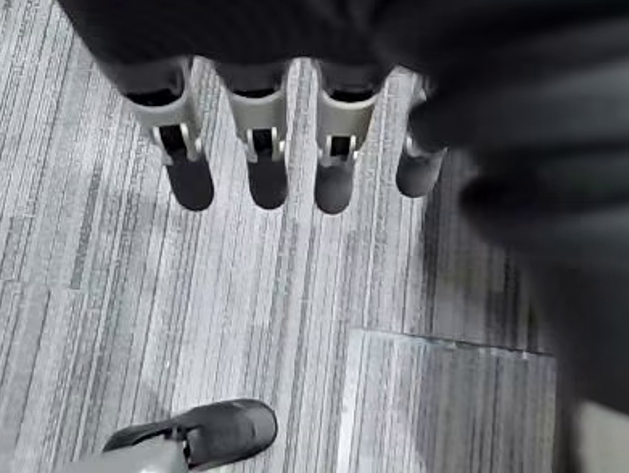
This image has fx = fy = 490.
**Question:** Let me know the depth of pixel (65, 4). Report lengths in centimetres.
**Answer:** 7.8

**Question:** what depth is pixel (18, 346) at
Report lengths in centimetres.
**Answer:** 51.1

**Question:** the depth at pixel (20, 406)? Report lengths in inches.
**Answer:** 19.7

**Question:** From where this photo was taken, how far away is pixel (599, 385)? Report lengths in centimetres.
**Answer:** 6.9

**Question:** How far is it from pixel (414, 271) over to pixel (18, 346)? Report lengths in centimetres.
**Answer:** 46.6

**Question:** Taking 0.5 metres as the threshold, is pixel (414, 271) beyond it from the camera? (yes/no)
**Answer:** yes

